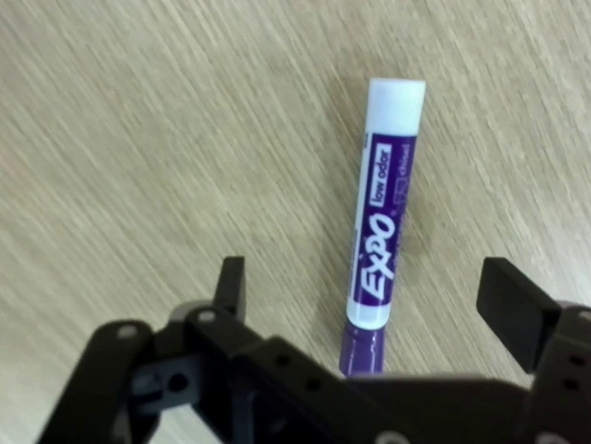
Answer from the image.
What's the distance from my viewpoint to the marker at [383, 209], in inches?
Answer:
6.6in, roughly.
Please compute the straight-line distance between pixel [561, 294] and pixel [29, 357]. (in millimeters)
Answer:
Approximately 235mm.
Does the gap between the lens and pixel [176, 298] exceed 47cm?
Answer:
nope
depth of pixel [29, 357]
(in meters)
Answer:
0.196m or so.
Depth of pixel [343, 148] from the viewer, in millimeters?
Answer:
Roughly 179mm.
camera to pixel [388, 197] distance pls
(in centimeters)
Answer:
I'd estimate 16.7cm.
